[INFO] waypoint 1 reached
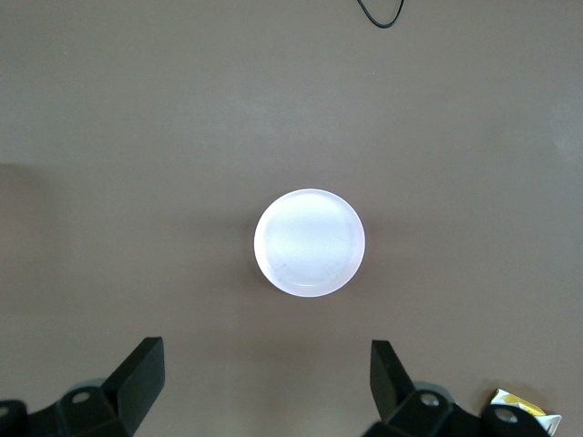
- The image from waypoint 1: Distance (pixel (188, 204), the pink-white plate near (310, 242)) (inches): 8.5
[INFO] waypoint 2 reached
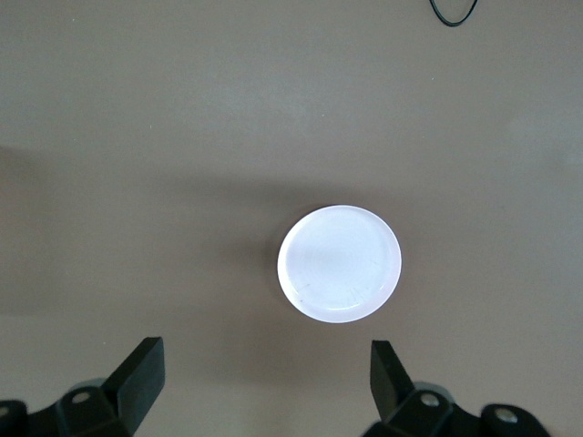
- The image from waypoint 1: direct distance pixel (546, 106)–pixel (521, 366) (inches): 18.4
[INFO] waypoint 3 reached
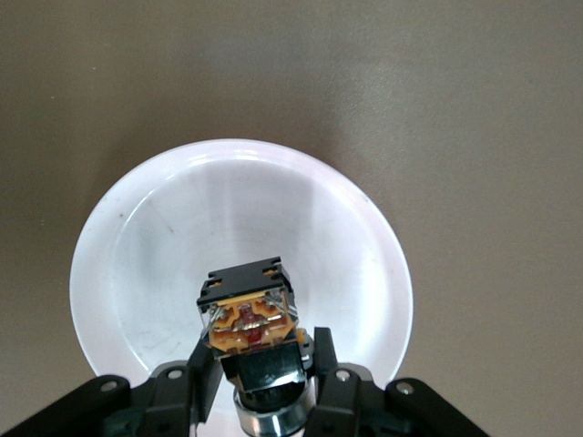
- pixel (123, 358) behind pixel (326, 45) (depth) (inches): 1.4
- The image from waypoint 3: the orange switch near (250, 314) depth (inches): 5.1
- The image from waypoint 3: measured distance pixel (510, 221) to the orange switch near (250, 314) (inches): 6.0
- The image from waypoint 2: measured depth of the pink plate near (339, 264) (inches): 21.2
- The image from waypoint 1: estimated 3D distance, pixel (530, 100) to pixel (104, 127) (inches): 27.4
